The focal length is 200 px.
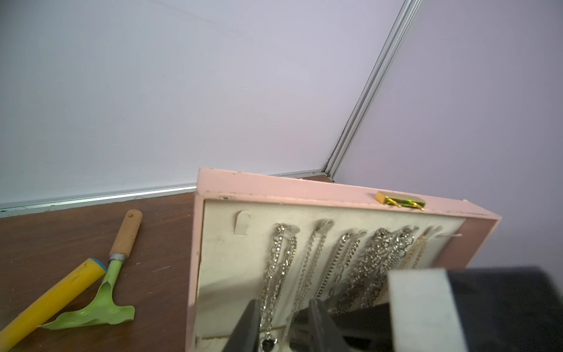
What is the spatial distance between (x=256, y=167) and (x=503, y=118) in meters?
0.531

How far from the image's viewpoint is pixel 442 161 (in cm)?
46.3

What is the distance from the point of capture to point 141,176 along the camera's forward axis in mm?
398

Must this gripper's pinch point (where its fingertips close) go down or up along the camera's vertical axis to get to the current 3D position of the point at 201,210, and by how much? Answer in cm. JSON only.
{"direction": "up", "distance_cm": 4.2}

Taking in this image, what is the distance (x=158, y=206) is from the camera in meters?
0.381

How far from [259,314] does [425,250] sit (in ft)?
0.522

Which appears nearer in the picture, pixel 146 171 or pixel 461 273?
pixel 461 273

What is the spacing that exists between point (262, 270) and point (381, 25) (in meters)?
0.598

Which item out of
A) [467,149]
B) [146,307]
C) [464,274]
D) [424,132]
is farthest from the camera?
[424,132]

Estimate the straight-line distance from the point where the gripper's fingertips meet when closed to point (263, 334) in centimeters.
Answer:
7.2

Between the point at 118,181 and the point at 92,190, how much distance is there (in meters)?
0.041

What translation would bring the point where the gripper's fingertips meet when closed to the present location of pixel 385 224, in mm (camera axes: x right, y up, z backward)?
(70, 27, -38)

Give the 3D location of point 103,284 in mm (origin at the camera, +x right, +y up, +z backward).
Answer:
(-224, -113, -246)

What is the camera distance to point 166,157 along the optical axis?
406mm

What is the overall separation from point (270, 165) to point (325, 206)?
47.9cm

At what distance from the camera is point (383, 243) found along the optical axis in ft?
0.459

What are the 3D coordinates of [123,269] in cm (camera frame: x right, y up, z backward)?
(-22.4, -10.8, -27.8)

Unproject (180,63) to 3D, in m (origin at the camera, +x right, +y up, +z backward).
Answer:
(-0.169, 0.193, -0.328)

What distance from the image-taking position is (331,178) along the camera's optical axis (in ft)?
2.355

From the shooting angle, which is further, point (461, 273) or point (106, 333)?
point (106, 333)

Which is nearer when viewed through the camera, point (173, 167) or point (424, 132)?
point (173, 167)

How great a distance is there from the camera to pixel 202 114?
0.395m

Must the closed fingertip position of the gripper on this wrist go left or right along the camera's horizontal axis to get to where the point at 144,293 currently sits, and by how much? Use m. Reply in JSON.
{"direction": "left", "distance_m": 0.183}

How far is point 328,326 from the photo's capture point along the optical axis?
7.2cm

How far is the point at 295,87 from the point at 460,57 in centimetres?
35.1

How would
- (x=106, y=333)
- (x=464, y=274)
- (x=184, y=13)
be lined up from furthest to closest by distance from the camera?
1. (x=184, y=13)
2. (x=106, y=333)
3. (x=464, y=274)

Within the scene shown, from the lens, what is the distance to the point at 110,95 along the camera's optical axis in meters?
0.308
